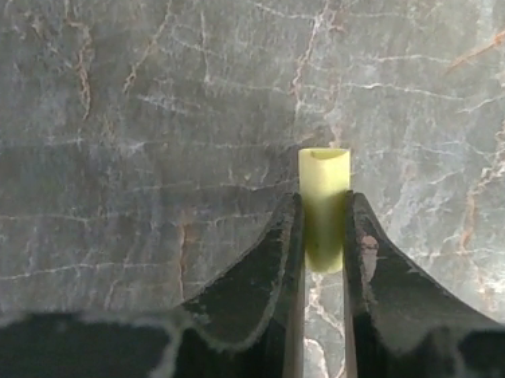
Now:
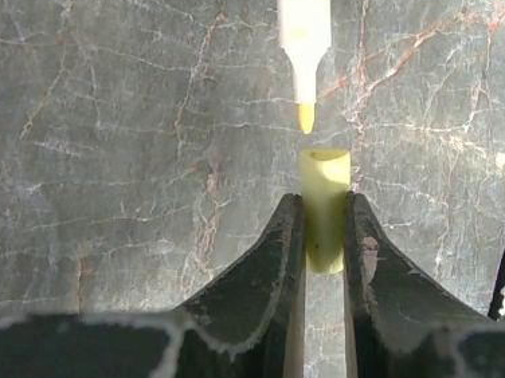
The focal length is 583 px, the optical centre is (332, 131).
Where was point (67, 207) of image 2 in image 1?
[172, 169]
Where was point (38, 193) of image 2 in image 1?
[140, 152]
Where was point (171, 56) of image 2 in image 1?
[292, 2]
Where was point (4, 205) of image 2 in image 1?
[106, 163]
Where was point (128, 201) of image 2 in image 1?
[237, 167]
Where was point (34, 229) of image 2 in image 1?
[136, 191]
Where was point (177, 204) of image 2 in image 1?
[292, 173]
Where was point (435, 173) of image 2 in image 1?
out of view
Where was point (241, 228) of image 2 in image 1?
hidden
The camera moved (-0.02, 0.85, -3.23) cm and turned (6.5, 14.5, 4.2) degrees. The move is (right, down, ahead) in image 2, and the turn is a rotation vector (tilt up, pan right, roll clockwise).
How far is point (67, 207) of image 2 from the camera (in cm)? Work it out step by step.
Match in image 1: (172, 169)
Lens distortion: small
Corrected for the turn = (172, 169) rotated by (-6.5, -14.5, -4.2) degrees = (0, 264)
Disparity in x = 0 - 67 = -67 px
Pixels from centre = 0 - 332 = -332 px
Depth = (focal length * move right - pixels from centre * move ahead) / disparity = (583 * (-0.02) - (-332) * (-3.23)) / (-67) = (-11.66 - 1072.36) / (-67) = -1084.02 / (-67) = 16.2 cm
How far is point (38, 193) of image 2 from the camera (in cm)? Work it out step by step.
Match in image 1: (140, 152)
Lens distortion: small
Corrected for the turn = (140, 152) rotated by (-6.5, -14.5, -4.2) degrees = (-42, 248)
Disparity in x = -42 - 38 = -80 px
Pixels from centre = -42 - 332 = -374 px
Depth = (focal length * move right - pixels from centre * move ahead) / disparity = (583 * (-0.02) - (-374) * (-3.23)) / (-80) = (-11.66 - 1208.02) / (-80) = -1219.68 / (-80) = 15.2 cm
